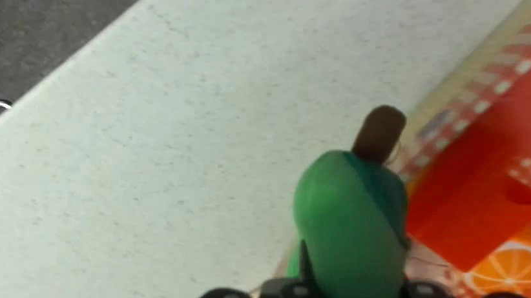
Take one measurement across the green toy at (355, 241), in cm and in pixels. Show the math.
True size ≈ 3.0 cm
Opposite edges: (305, 243), (407, 239)
Size in the image = √((407 - 305)² + (243 - 239)²) = 102 px
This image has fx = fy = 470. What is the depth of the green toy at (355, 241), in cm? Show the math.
Depth = focal length · true size / size in the image = 470 · 3.0 / 102 = 13.8 cm
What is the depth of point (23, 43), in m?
1.166
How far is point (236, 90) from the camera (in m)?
0.302
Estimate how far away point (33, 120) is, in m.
0.316
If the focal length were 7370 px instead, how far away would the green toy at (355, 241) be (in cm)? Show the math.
Depth = focal length · true size / size in the image = 7370 · 3.0 / 102 = 216.8 cm
